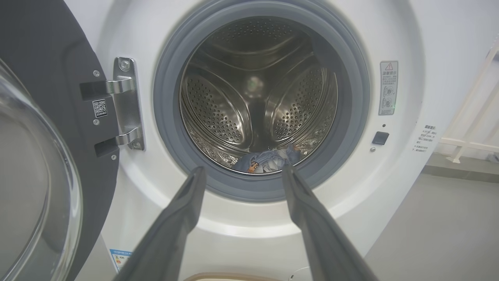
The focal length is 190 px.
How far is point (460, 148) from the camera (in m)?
1.131
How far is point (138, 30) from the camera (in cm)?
22.3
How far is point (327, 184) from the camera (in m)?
0.350
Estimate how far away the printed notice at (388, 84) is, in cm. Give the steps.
Physical size ~ 7.8 cm
Endpoints: (387, 114), (389, 61)
Apparent size = sqrt((389 - 387)**2 + (114 - 61)**2) = 53 px
Depth = focal length * physical size / apparent size = 190 * 7.8 / 53 = 28.0 cm
